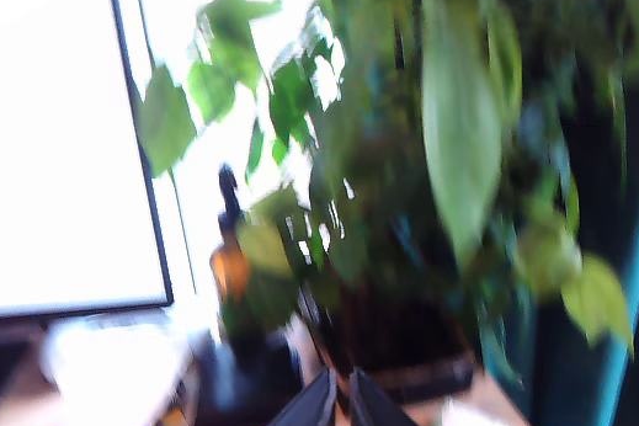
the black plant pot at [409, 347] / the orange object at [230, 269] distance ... 0.18 m
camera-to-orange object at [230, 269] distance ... 0.51 m
